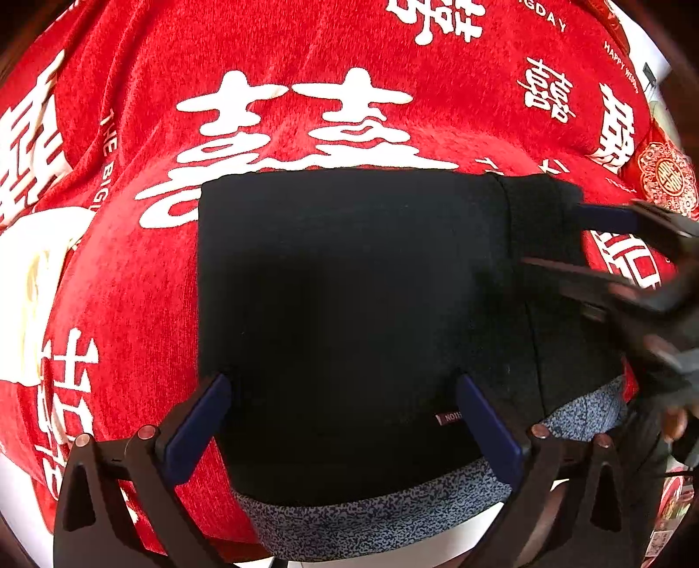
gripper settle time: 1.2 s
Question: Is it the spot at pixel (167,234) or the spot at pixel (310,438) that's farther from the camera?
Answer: the spot at pixel (167,234)

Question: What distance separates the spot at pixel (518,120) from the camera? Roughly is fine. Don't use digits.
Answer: thirty-eight centimetres

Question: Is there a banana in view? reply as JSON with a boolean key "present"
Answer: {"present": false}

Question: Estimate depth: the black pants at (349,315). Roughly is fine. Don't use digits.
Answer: twelve centimetres

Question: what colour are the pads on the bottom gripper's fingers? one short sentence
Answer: The pads are dark blue.

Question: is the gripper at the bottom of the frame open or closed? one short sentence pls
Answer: The gripper is open.

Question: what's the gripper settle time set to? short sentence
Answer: The gripper settle time is 1.2 s.

